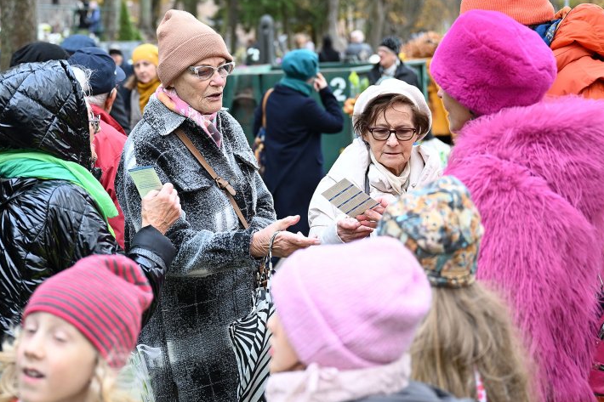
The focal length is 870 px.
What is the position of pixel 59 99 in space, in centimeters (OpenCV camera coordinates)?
(-78, -33, 280)

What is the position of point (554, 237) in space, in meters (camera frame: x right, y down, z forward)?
(0.77, 0.11, 2.67)

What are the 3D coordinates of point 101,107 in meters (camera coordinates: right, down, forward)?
(-1.24, -0.58, 5.37)

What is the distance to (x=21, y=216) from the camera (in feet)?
8.76

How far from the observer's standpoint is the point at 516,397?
230cm

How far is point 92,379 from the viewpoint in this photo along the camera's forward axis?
6.73 ft

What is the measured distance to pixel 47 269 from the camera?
8.77 ft

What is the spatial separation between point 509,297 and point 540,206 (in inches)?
11.6

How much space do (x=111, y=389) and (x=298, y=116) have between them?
597 cm

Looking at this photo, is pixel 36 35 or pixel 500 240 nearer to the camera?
pixel 500 240

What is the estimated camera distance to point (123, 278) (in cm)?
217

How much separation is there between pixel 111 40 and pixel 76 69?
96.6 feet

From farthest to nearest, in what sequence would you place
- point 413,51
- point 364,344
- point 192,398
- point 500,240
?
point 413,51, point 192,398, point 500,240, point 364,344

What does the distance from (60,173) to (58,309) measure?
894 mm

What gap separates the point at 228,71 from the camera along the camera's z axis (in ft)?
12.0

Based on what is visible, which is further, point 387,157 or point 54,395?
point 387,157

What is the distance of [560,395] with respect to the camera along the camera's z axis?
2788mm

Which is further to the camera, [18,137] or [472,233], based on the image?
[18,137]

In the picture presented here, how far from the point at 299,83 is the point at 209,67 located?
14.6 ft

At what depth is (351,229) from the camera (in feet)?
11.1

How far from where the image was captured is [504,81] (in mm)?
2929

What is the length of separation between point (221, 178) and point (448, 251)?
57.9 inches

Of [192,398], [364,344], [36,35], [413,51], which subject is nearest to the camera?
[364,344]
